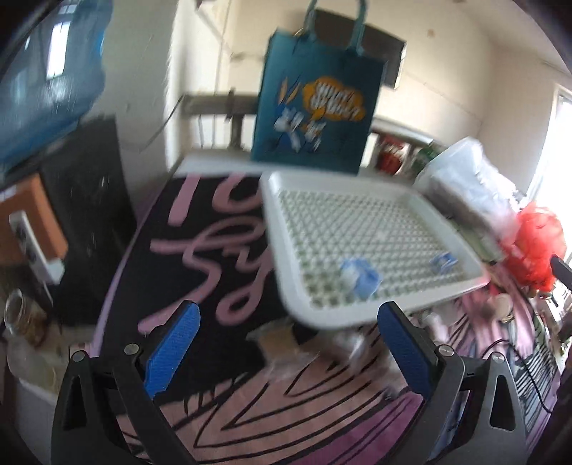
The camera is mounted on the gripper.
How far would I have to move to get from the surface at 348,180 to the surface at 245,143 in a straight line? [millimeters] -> around 296 millimeters
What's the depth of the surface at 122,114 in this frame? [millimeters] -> around 280 millimeters
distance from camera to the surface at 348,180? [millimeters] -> around 360 millimeters
